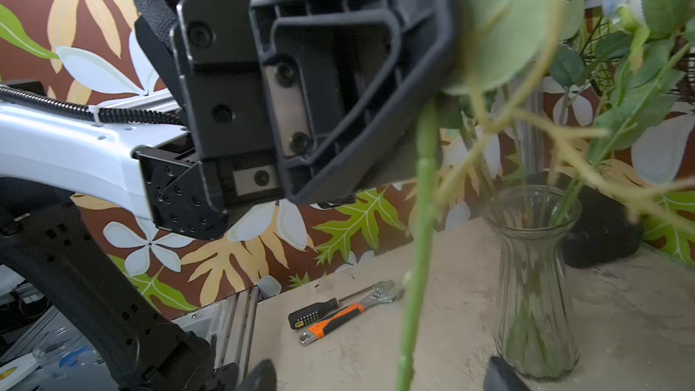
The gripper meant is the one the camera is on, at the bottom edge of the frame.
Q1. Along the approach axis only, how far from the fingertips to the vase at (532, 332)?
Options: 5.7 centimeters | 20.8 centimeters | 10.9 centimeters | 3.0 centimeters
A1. 20.8 centimeters

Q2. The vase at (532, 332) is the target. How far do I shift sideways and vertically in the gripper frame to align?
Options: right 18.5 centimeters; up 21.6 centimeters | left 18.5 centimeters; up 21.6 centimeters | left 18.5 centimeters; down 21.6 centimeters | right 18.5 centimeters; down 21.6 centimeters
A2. right 18.5 centimeters; down 21.6 centimeters

